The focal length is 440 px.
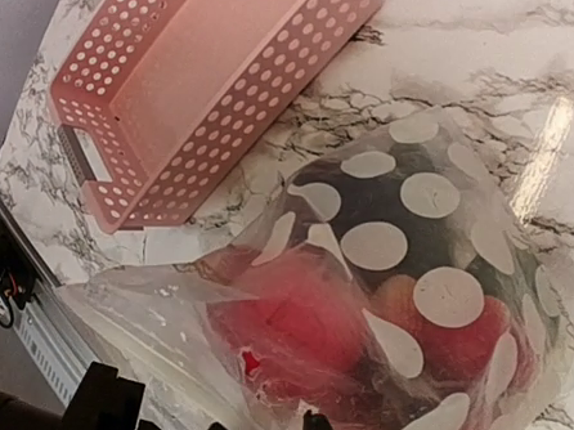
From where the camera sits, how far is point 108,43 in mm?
416

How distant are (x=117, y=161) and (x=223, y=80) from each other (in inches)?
5.09

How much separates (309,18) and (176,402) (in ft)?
1.159

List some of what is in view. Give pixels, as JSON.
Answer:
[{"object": "dark eggplant", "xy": [454, 224]}]

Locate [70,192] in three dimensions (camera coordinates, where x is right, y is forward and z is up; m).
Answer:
(-0.270, 0.508, 0.028)

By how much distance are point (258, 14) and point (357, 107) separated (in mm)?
140

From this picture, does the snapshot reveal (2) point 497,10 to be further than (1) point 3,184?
No

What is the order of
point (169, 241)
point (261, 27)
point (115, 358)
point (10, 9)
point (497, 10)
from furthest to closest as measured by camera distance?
point (10, 9), point (115, 358), point (169, 241), point (261, 27), point (497, 10)

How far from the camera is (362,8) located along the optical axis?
30.8 cm

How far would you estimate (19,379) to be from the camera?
55.3 centimetres

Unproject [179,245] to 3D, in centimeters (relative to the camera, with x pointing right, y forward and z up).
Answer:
(-10.0, 40.5, -2.8)

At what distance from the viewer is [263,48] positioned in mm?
279

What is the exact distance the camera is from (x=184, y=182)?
1.130 feet

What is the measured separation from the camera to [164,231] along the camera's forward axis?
0.416 metres

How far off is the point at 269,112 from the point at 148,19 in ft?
0.649

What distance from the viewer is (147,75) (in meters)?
0.449

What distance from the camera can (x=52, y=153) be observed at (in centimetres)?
54.1

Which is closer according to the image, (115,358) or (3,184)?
(115,358)
